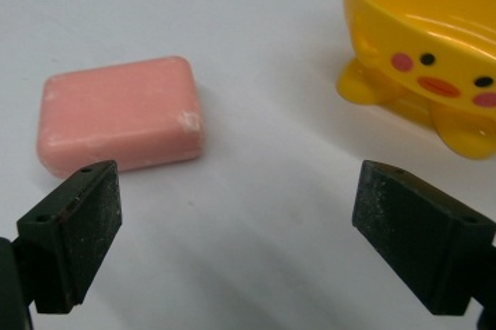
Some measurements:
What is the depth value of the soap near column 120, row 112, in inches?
Depth: 5.5 in.
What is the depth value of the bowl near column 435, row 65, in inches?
Depth: 4.7 in.
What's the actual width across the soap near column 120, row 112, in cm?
Probably around 7.4 cm.
